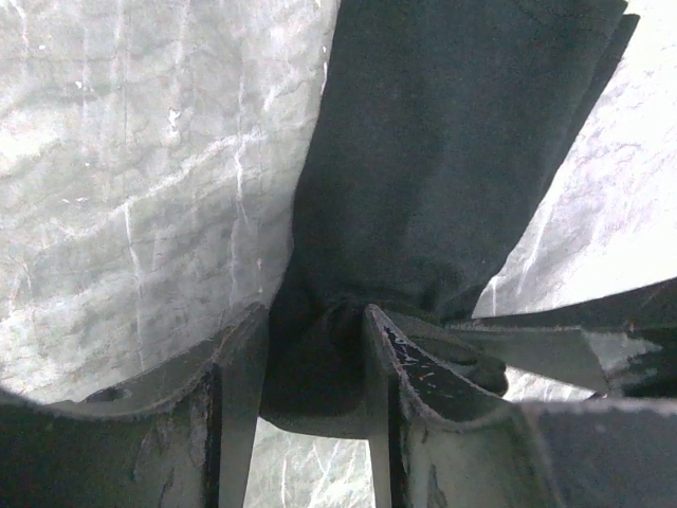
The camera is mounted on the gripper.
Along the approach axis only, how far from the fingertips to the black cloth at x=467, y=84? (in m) 0.055 m
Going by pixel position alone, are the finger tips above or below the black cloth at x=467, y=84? below
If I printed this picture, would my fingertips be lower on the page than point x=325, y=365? no
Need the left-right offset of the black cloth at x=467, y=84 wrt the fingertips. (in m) 0.050 m right
